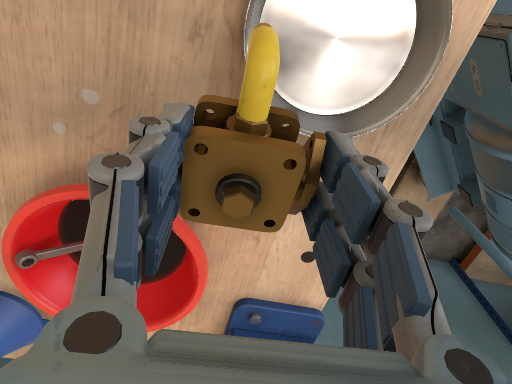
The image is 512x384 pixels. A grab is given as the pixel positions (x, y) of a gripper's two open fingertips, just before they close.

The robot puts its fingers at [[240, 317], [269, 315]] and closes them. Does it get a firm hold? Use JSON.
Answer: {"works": true}

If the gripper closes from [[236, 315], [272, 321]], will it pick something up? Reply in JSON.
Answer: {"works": true}

